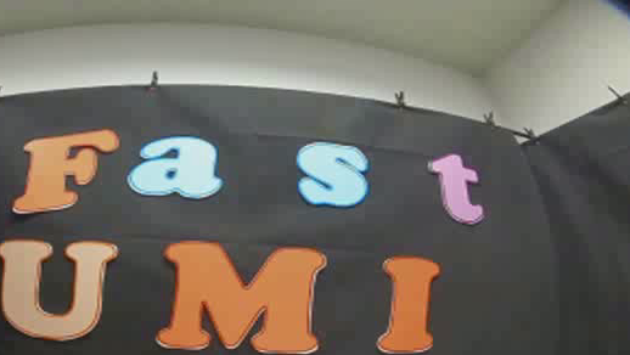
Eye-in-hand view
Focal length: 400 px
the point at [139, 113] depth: 1014 millimeters
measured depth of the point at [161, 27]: 1556 millimeters
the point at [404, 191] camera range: 1102 millimeters
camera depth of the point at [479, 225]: 1036 millimeters
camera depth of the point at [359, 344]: 830 millimeters
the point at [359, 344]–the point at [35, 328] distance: 797 millimeters
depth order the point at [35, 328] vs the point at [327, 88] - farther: the point at [327, 88]
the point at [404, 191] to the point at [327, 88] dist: 825 millimeters
